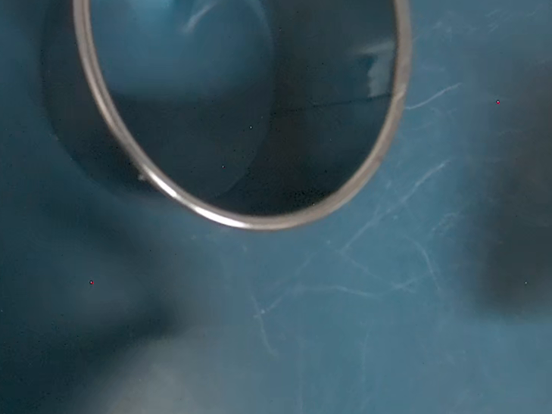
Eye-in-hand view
The spot at pixel [521, 158] lies at roughly 21.6 centimeters from the camera.
In this image, the depth of the spot at pixel [532, 398] is roughly 22.5 centimeters.
When the spot at pixel [197, 238] and the spot at pixel [294, 315] are compared by camera distance, the farther is the spot at pixel [294, 315].
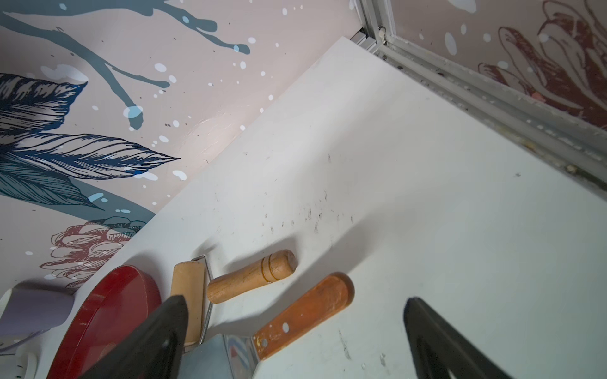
The spot at pixel [329, 33] lies at roughly 38.4 centimeters from the camera.
In this image, the depth of the spot at pixel [87, 336] is roughly 41.5 centimeters.
When the spot at pixel [464, 197] and the spot at pixel [187, 234] are compared by camera distance, the farther is the spot at pixel [187, 234].
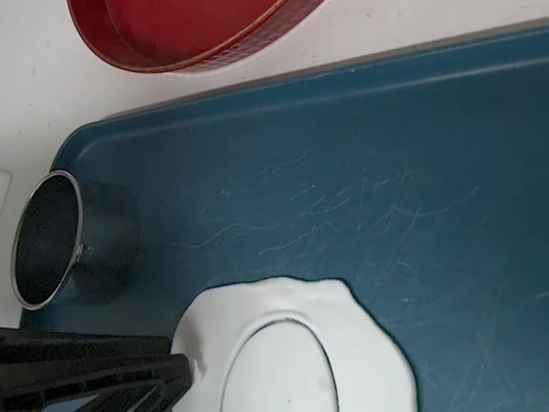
The spot at pixel [143, 176] lies at roughly 33.1 centimeters from the camera.
In this image, the depth of the spot at pixel [237, 406] is roughly 25.1 centimeters.
When the spot at pixel [373, 257] and the spot at pixel [247, 275] are compared by camera distance, the farther is the spot at pixel [247, 275].
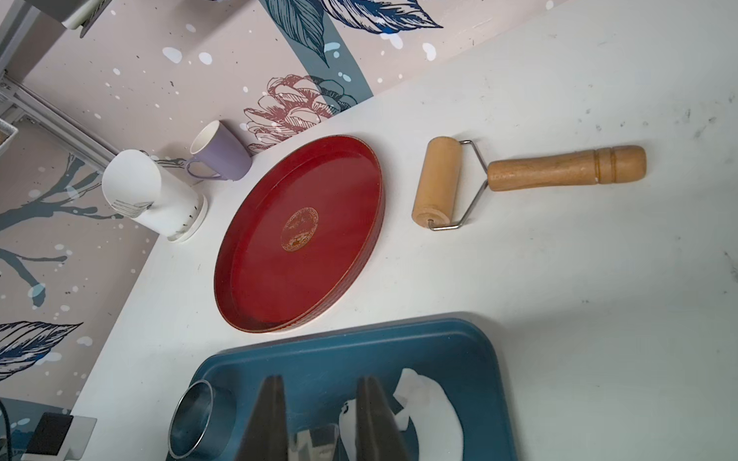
The spot at pixel [141, 279] lies at roughly 69.6 centimeters from the camera.
In this image, the depth of the spot at pixel [184, 361] is roughly 48.0 centimeters.
When the spot at pixel [580, 380] and the spot at pixel [504, 169] are compared by camera distance, the farther is the spot at pixel [504, 169].
